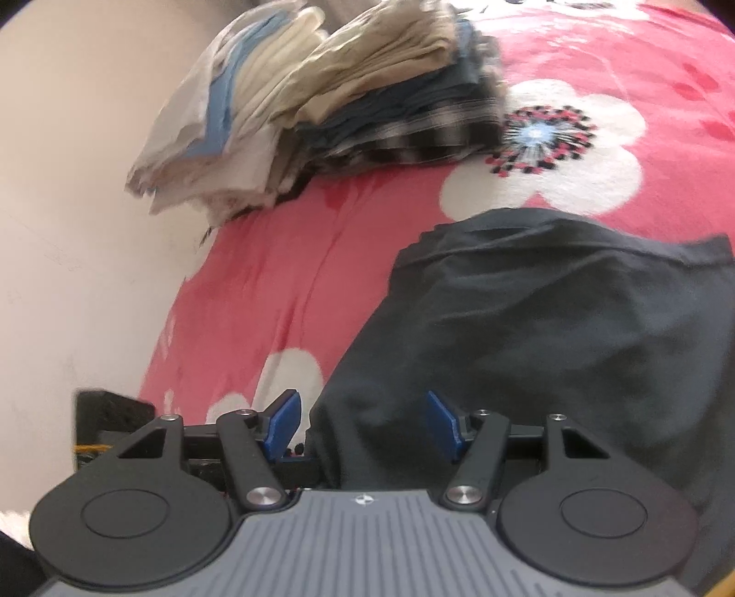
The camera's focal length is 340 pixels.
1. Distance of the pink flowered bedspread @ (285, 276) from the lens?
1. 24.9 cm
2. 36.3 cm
2
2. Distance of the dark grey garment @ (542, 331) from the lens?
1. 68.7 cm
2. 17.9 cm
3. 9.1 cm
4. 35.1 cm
2
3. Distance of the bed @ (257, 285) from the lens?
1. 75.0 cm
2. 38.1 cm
2
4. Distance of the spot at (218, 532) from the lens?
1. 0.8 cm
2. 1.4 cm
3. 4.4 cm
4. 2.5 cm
3
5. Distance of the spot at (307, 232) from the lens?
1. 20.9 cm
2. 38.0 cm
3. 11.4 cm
2
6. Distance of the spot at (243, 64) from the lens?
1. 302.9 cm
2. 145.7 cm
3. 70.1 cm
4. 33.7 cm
4
